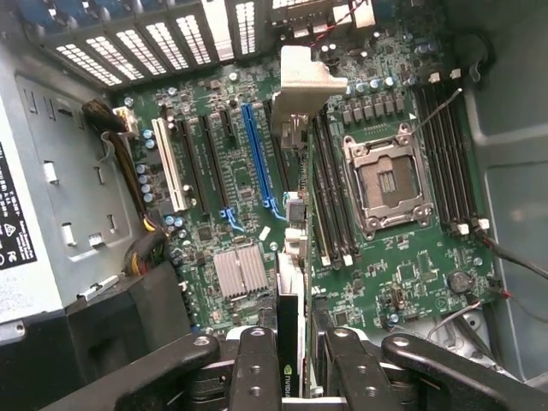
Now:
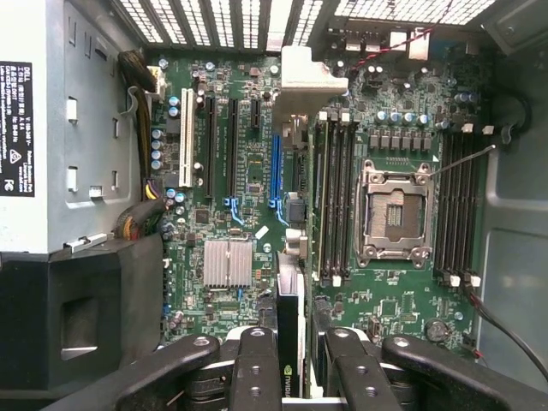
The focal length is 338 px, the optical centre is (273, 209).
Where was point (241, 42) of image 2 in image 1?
[193, 60]
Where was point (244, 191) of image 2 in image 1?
[237, 199]
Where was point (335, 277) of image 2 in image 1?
[345, 257]
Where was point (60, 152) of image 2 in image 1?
[50, 214]
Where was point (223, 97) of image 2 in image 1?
[192, 116]
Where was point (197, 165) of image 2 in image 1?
[186, 187]
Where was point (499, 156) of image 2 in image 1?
[474, 95]
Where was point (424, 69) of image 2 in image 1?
[376, 34]
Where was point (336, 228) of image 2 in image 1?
[334, 209]
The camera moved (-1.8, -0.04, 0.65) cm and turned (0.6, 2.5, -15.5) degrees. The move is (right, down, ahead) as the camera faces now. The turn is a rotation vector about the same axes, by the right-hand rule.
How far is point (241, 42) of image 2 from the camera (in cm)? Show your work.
In image 1: (193, 60)
Lens distortion: small
With the camera's turn undone = (193, 60) rotated by (-0.6, -2.5, 15.5) degrees = (221, 45)
Shift in x = 221 − 241 = -20 px
Pixels from centre = 221 − 273 = -52 px
Depth = (focal length × move right − pixels from centre × move ahead) ÷ shift = (338 × (-1.8) − (-52) × 0.65) ÷ (-20) = (-608.4 − (-33.8)) ÷ (-20) = -574.6 ÷ (-20) = 28.7 cm
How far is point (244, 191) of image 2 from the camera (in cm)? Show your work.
In image 1: (237, 199)
Lens distortion: small
With the camera's turn undone = (237, 199) rotated by (-0.6, -2.5, 15.5) degrees = (226, 191)
Shift in x = 226 − 244 = -18 px
Pixels from centre = 226 − 273 = -47 px
Depth = (focal length × move right − pixels from centre × move ahead) ÷ shift = (338 × (-1.8) − (-47) × 0.65) ÷ (-18) = (-608.4 − (-30.55)) ÷ (-18) = -577.85 ÷ (-18) = 32.1 cm
